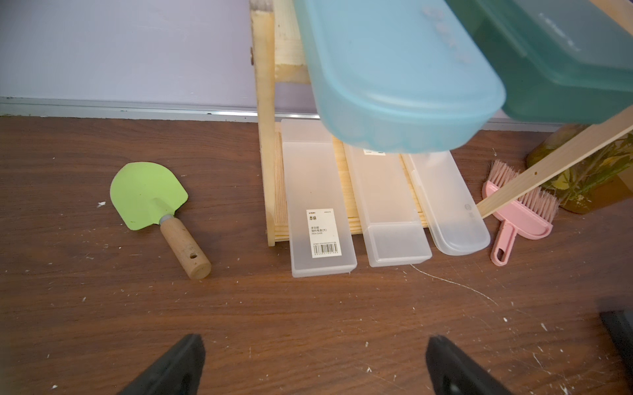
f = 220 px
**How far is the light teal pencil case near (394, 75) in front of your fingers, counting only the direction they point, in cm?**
about 3 cm

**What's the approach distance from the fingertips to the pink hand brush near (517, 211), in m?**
about 0.27 m

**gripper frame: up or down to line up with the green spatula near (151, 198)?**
down

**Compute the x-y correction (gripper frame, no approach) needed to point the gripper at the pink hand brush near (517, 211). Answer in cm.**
34 cm to the right, 8 cm down

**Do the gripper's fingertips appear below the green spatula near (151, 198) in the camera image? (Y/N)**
Y

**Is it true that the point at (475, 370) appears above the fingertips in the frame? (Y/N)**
N

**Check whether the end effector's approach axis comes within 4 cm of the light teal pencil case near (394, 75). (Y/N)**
N

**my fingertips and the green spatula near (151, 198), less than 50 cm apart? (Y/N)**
Y

